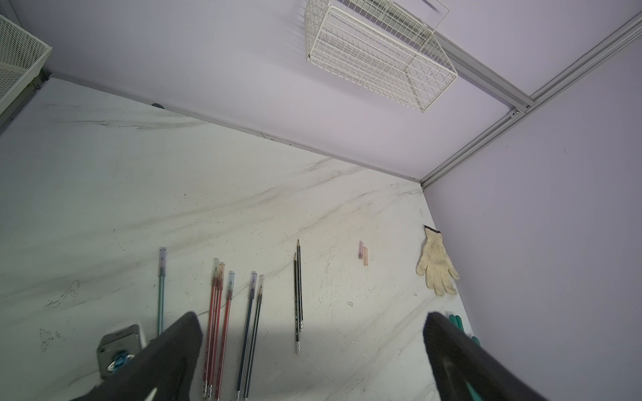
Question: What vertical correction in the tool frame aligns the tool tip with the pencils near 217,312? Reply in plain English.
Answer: In the gripper frame, the vertical correction needed to align with the pencils near 217,312 is 27.0 centimetres down.

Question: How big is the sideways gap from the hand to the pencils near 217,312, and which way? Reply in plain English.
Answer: To be in line with the pencils near 217,312, the fingertips should slide 17.8 centimetres left.

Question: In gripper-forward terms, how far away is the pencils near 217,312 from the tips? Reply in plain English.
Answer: The approach depth from the fingertips to the pencils near 217,312 is about 21.4 centimetres.

